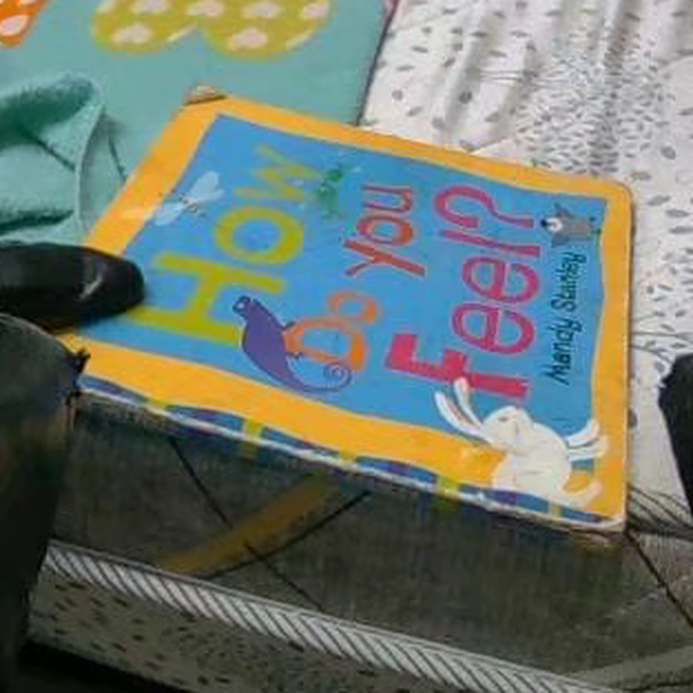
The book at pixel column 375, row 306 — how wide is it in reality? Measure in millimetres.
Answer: 180
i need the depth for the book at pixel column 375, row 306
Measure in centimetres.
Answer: 29.8
